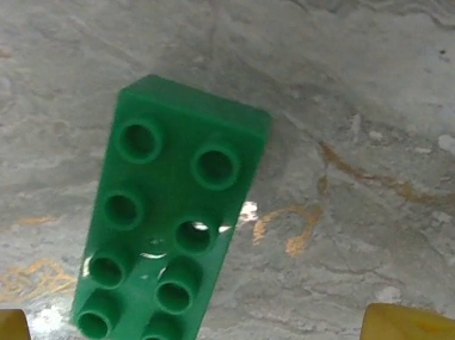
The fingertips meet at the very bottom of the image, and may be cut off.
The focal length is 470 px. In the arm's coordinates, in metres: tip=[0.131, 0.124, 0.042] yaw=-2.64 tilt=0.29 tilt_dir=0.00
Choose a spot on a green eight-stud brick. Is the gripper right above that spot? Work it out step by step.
Green eight-stud brick: at (171, 217)
Where the gripper would land: (213, 286)
Gap right in the image ≈ -0.009 m
Gap up in the image ≈ 0.017 m
Image right, in the arm's axes = (cos(yaw), sin(yaw)) = (cos(-2.64), sin(-2.64)) = (-0.877, -0.481)
Image up, in the arm's axes = (-sin(yaw), cos(yaw)) = (0.481, -0.877)
Move = gap right × image right + gap up × image up = -0.009 × (-0.877, -0.481) + 0.017 × (0.481, -0.877) = (0.016, -0.011) m
New position = tip + move = (0.131, 0.124) + (0.016, -0.011) = (0.147, 0.113) m
Distance to move = √(0.016² + (-0.011)²) = 0.019 m
Lined up (within 0.02 m)? 0.019 < 0.02, so yes
